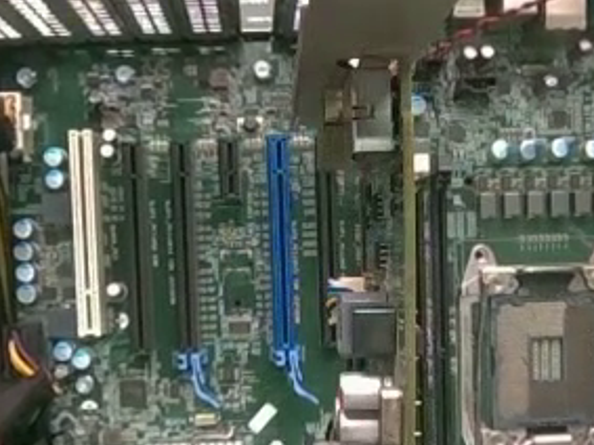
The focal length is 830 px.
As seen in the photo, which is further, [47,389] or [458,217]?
[458,217]

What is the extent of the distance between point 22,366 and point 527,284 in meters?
0.215

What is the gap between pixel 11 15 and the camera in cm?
31.5

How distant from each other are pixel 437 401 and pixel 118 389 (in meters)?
0.139

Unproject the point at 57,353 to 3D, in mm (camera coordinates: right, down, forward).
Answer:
(-102, 56, 348)

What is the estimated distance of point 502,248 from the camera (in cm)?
36.3

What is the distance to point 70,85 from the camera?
1.181ft

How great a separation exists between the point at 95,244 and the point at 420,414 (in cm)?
15.8

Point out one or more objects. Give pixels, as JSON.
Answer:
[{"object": "gpu", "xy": [397, 336]}]

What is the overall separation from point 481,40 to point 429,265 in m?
0.098

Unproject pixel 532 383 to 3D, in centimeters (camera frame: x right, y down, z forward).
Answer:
(10.4, 7.1, 36.0)

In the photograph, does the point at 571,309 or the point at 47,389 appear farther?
the point at 571,309

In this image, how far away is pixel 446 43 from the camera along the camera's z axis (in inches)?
13.91

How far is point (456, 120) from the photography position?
365mm

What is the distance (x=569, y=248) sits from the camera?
0.364 metres

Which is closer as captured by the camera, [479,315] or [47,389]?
[47,389]

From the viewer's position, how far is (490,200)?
1.182 ft

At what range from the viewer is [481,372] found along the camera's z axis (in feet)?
1.180
